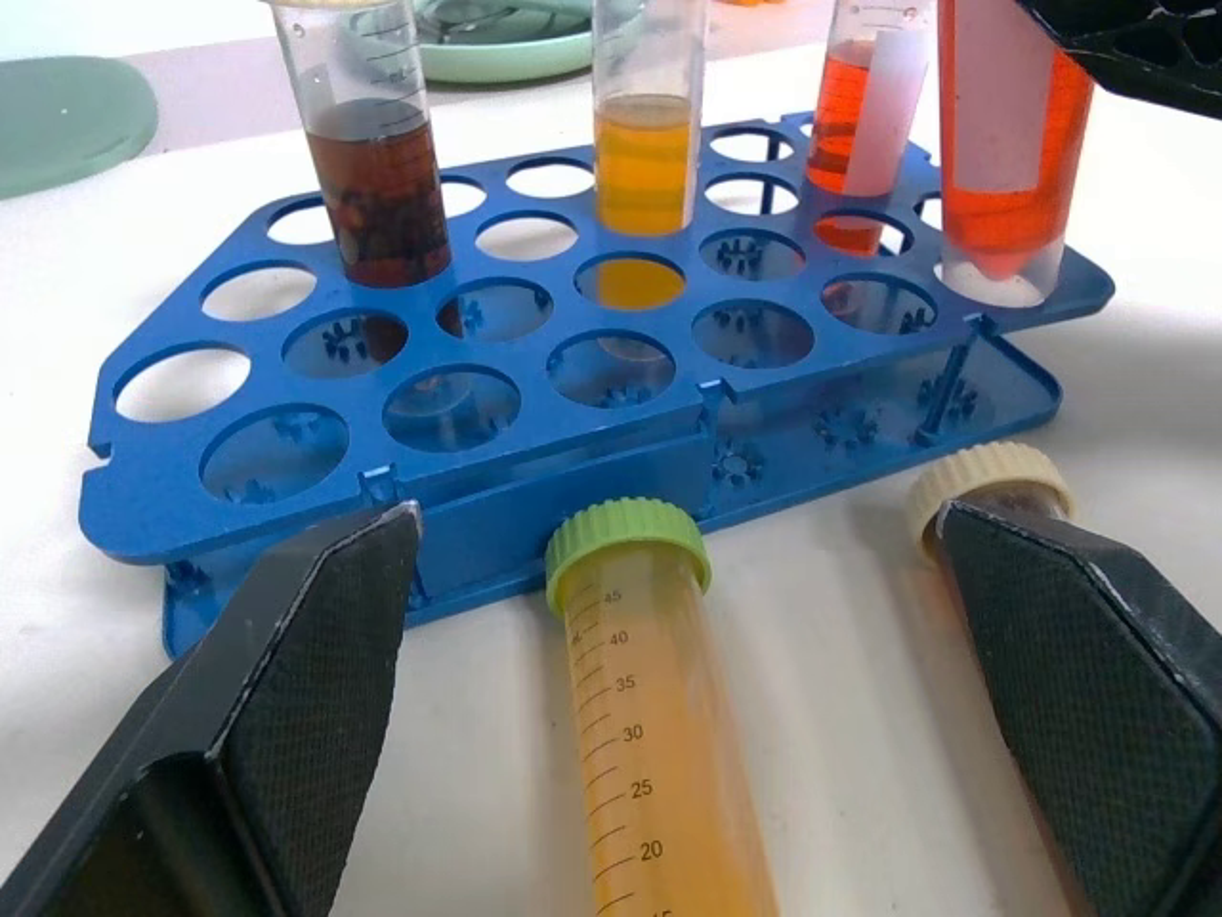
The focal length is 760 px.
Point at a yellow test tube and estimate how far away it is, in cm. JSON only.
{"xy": [659, 767], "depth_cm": 12.1}
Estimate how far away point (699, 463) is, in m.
0.17
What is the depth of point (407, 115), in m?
0.17
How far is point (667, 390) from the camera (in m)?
0.16
